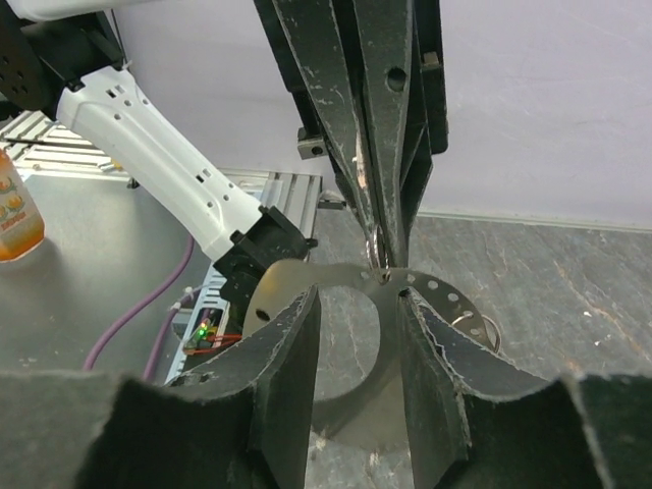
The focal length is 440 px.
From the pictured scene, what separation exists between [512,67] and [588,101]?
0.133 meters

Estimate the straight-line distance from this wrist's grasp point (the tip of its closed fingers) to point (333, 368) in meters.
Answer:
0.371

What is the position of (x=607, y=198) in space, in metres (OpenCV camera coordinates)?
(0.505, -0.083, 0.745)

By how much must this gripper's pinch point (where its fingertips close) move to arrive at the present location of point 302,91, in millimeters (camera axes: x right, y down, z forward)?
(-21, -87, 52)

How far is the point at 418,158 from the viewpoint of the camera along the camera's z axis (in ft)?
0.707

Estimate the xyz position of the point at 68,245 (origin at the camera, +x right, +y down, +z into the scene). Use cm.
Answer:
(-35.1, 0.1, 63.2)

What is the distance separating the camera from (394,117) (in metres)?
0.170

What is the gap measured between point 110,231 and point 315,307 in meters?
0.605

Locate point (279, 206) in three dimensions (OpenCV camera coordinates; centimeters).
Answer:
(-7.2, -6.1, 71.2)

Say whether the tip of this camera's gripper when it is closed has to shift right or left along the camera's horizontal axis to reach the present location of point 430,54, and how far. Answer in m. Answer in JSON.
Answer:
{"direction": "right", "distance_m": 0.036}

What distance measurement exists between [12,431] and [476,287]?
0.606m

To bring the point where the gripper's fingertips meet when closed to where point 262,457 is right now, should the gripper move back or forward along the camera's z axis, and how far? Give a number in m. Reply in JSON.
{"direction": "back", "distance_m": 0.081}

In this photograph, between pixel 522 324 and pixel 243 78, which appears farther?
pixel 243 78

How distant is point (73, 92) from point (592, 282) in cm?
65.9

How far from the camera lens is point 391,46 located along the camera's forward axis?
0.162 meters

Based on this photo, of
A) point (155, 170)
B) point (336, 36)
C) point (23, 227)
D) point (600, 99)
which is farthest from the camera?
point (600, 99)

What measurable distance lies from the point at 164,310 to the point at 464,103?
20.30 inches

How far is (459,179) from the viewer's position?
0.755 meters

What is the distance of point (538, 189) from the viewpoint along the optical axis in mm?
748

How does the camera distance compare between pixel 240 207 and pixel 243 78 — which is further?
pixel 243 78

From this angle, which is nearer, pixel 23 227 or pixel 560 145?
pixel 23 227

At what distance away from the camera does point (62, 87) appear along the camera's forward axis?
0.382 metres

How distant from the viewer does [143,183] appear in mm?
434

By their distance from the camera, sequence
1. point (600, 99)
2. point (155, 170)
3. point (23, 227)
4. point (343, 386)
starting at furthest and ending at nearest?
point (600, 99) > point (23, 227) > point (343, 386) > point (155, 170)

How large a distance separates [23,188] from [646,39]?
842 millimetres

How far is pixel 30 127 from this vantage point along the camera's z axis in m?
0.854

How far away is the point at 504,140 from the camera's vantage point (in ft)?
2.271
